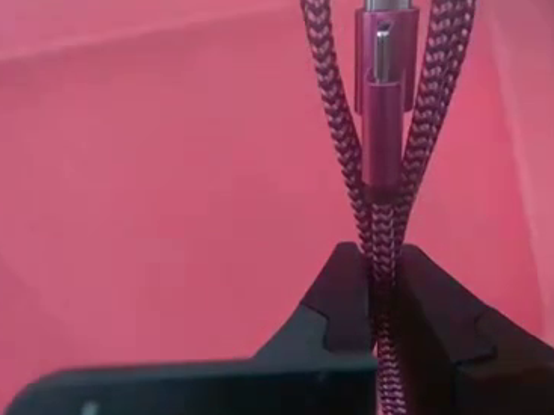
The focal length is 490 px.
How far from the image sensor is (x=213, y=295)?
198mm

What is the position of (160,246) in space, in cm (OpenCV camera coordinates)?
(-4.4, 1.5, 19.4)

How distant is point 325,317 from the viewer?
0.072 metres

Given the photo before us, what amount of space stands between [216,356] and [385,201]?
0.135 meters

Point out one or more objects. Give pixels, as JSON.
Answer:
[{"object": "red cable", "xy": [375, 92]}]

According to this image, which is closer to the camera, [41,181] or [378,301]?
[378,301]

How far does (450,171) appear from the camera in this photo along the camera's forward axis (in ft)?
0.669

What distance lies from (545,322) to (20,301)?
21.3 cm

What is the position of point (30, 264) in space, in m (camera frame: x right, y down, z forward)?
(-0.089, 0.021, 0.190)

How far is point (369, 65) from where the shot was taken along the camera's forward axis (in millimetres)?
78

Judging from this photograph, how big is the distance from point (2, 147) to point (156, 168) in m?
0.054

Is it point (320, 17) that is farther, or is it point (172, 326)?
point (172, 326)

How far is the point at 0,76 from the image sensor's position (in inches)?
7.26

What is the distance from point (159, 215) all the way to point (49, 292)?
48 mm

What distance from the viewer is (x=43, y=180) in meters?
0.189

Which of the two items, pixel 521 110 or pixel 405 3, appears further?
pixel 521 110

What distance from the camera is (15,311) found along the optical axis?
190 millimetres

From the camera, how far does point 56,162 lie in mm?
189
